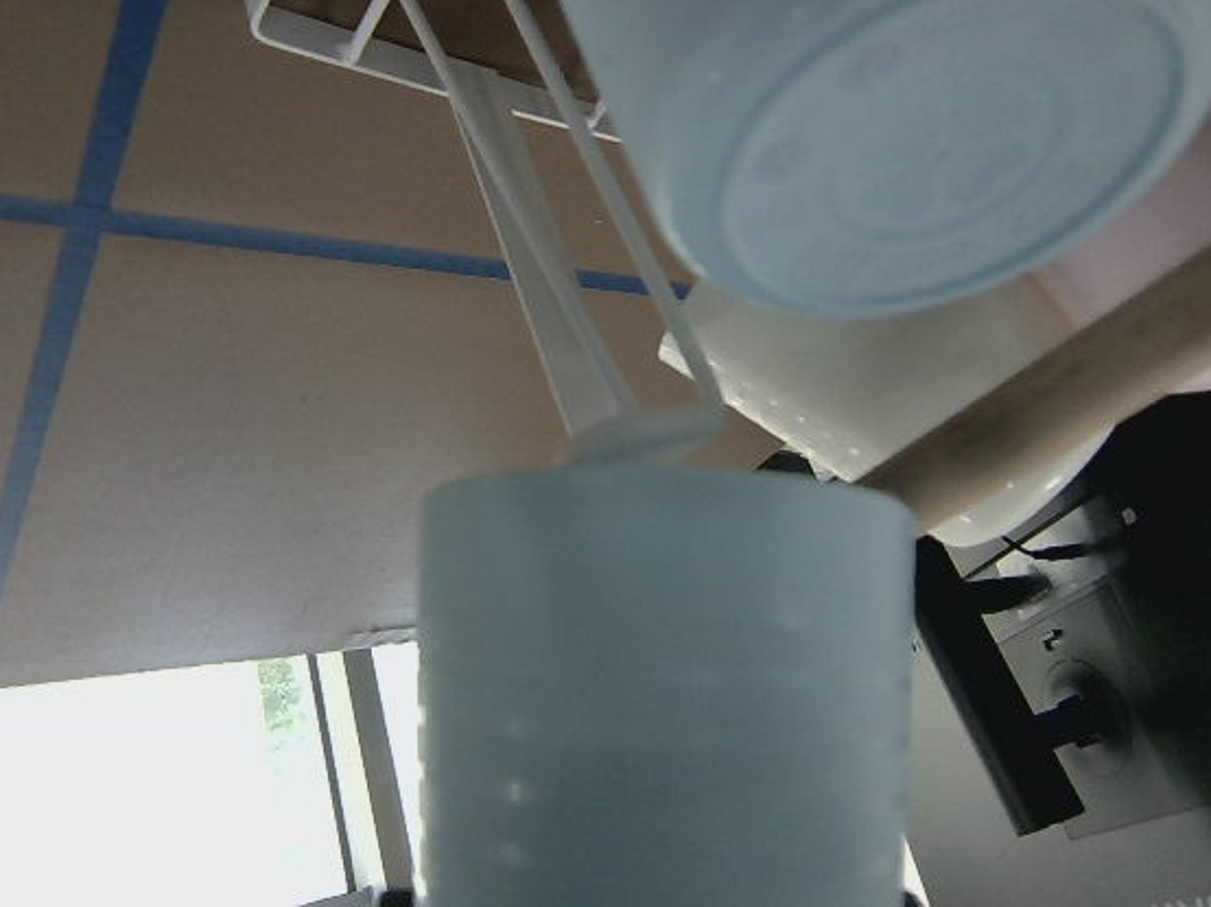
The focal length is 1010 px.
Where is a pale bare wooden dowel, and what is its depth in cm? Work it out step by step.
Position in the image: (1194, 317)
Edges: (1055, 350), (1105, 425)
Size in the image = sqrt((1105 - 1055)^2 + (425 - 350)^2) = 90 px
Physical size: about 1.2 cm
Depth = focal length * physical size / size in the image = 1010 * 1.2 / 90 = 13.5 cm
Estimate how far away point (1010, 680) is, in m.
0.580
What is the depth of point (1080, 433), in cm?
14.3
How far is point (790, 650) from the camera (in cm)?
10.1
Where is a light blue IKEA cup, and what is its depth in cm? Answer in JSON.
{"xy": [665, 654], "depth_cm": 9.8}
